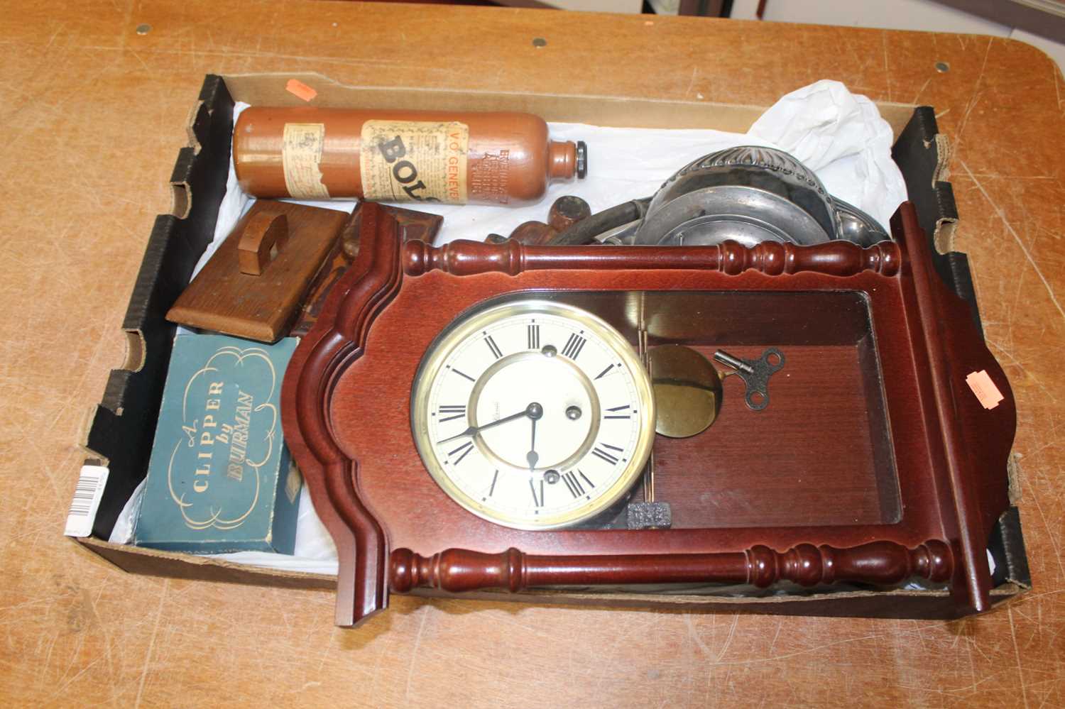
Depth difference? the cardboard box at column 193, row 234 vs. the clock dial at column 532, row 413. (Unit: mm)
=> 198 millimetres.
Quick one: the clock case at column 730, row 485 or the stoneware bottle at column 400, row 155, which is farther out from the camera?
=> The stoneware bottle.
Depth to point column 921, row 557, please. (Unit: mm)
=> 729 millimetres.
